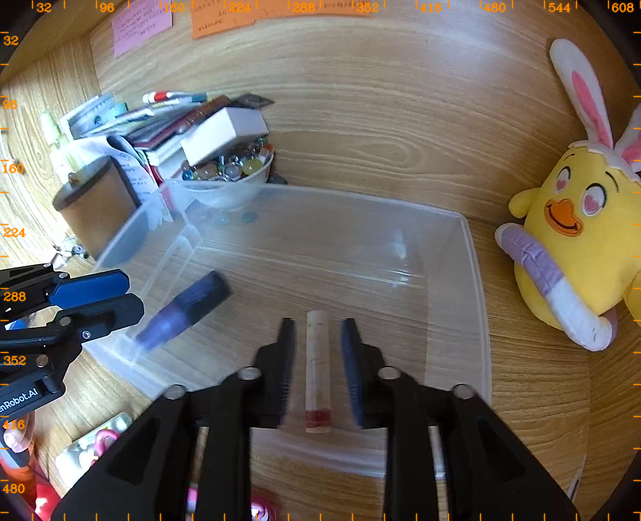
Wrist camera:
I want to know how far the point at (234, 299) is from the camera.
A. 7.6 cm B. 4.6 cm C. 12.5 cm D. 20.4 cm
D. 20.4 cm
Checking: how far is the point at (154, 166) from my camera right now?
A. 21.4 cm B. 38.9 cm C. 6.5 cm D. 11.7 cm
A. 21.4 cm
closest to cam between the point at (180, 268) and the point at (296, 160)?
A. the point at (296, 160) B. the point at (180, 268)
B. the point at (180, 268)
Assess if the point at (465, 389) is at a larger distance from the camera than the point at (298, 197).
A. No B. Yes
A. No
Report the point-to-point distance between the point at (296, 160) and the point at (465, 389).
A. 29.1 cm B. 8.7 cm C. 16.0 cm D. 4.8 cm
A. 29.1 cm
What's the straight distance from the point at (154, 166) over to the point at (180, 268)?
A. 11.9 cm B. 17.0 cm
A. 11.9 cm
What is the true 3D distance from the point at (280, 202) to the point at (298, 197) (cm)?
1.7 cm
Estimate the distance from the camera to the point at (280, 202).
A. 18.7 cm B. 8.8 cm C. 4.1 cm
A. 18.7 cm
